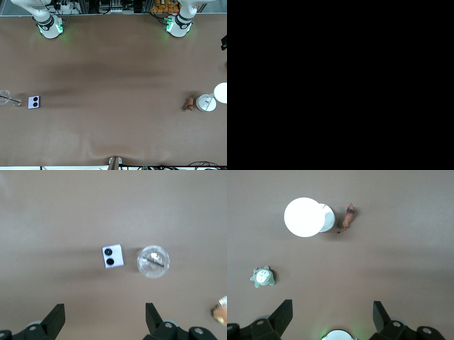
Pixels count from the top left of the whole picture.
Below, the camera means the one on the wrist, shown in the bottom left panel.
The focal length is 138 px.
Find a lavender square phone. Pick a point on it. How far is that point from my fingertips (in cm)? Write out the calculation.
Where the fingertips would meet: at (105, 305), depth ≈ 16.4 cm
Lavender square phone: at (113, 256), depth ≈ 56.3 cm
Ahead = object depth − fingertip depth = 56.3 − 16.4 = 39.9 cm
Right of the fingertips ≈ 0.8 cm
Down from the fingertips ≈ -5.7 cm
Total distance = √(ahead² + right² + down²) = √(39.9² + 0.8² + (-5.7)²) = 40.3 cm
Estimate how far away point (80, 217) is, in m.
0.549
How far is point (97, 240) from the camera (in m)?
0.558
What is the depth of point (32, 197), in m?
0.546
